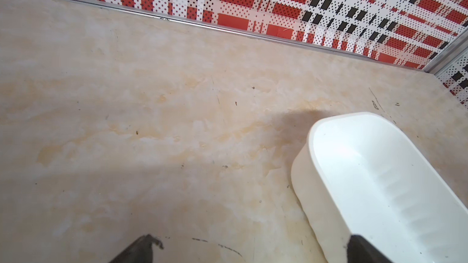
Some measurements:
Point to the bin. [307, 196]
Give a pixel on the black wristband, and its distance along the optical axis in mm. I don't see any black wristband in this image.
